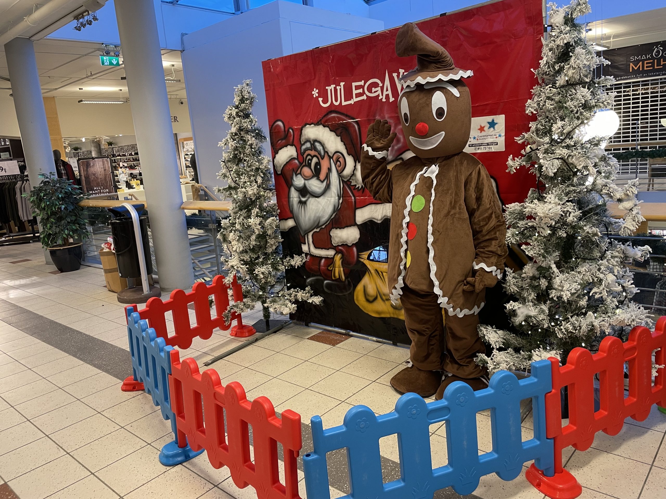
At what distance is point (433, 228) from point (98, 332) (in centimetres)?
345

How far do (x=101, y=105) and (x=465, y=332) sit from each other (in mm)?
15263

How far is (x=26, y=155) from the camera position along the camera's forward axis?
7.64 meters

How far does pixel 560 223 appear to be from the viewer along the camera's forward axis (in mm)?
2443

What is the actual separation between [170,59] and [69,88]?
173 inches

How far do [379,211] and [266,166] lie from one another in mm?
1048

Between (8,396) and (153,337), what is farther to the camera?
(8,396)

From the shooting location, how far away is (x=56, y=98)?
46.0 ft

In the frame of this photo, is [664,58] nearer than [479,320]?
No

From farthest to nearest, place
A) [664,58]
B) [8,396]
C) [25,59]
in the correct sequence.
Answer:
[25,59]
[664,58]
[8,396]

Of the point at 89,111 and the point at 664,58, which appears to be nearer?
the point at 664,58

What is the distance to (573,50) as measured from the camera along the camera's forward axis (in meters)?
2.35

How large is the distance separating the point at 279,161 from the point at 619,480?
3136 millimetres

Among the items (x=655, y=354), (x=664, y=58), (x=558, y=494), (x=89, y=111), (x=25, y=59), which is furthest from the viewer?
(x=89, y=111)

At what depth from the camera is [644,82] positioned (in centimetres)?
557

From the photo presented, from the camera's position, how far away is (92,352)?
4137 millimetres

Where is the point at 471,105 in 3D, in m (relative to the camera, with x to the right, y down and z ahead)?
(0.81, -0.85, 2.94)

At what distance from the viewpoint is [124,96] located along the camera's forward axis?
45.9ft

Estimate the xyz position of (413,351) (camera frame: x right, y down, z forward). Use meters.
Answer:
(0.48, 0.62, 3.04)

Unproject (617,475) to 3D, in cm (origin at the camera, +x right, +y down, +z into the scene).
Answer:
(123, 98, 218)

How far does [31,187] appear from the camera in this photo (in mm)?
7848

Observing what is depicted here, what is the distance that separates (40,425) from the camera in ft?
9.91

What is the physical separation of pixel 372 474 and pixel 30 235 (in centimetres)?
1207
